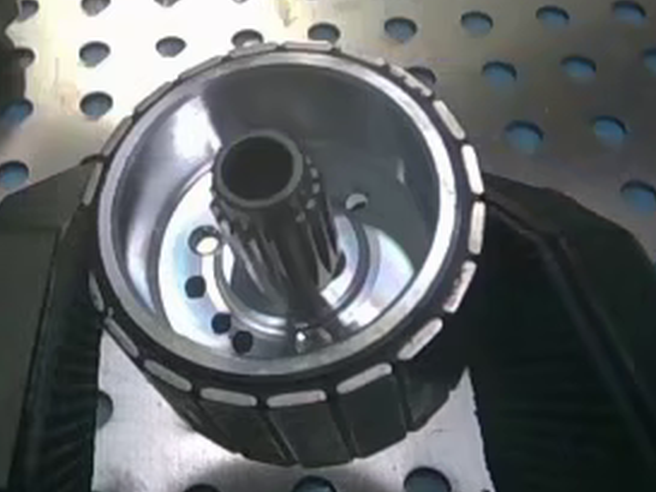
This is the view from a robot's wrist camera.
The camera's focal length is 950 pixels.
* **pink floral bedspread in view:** No.
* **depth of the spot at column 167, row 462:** 0.13 m.
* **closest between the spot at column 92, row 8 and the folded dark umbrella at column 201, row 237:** Folded dark umbrella not visible.
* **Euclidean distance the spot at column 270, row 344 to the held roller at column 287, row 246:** 0.01 m.
